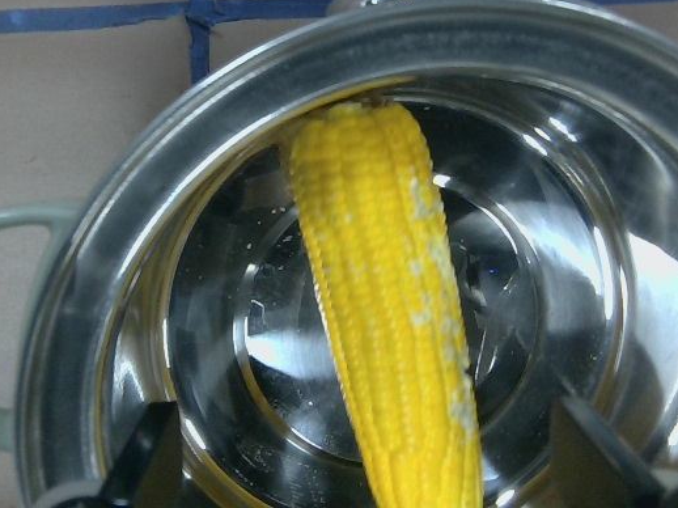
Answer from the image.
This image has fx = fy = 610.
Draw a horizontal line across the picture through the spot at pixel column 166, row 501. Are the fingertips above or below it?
The fingertips appear above the spot at pixel column 166, row 501 in the picture.

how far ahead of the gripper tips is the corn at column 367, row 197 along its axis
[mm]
45 mm or so.

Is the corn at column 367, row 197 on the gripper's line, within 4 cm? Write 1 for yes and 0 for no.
0

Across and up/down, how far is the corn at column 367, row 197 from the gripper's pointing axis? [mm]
Go 5 mm to the right and 52 mm up.

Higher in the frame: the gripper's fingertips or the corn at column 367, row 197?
The corn at column 367, row 197 is higher in the frame.

